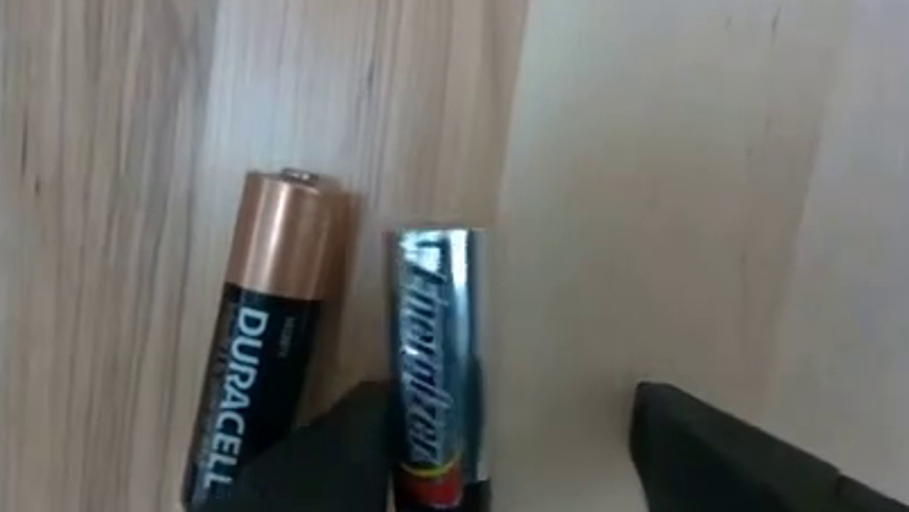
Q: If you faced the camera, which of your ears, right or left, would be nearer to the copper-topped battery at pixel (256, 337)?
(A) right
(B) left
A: (A) right
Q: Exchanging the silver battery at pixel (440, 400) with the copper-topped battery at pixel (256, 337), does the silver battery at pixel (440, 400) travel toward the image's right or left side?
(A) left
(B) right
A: (A) left
